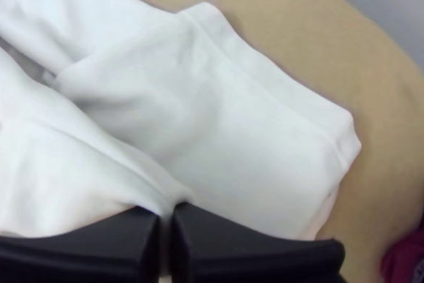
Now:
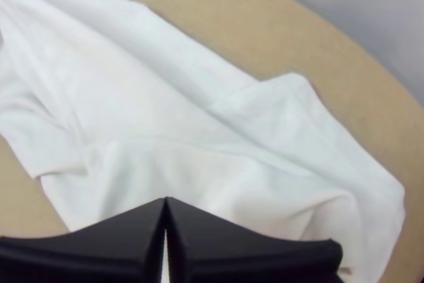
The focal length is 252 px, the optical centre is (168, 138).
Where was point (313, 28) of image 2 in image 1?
out of view
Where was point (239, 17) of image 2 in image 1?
out of view
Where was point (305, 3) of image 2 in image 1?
out of view
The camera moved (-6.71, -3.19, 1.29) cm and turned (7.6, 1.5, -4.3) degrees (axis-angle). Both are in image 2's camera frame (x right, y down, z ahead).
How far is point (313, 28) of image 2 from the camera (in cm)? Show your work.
Match in image 1: out of view, so can't triangulate
Depth by eye ≈ 20.7 cm
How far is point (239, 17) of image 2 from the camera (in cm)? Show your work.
Match in image 1: out of view, so can't triangulate
Depth by eye ≈ 22.2 cm
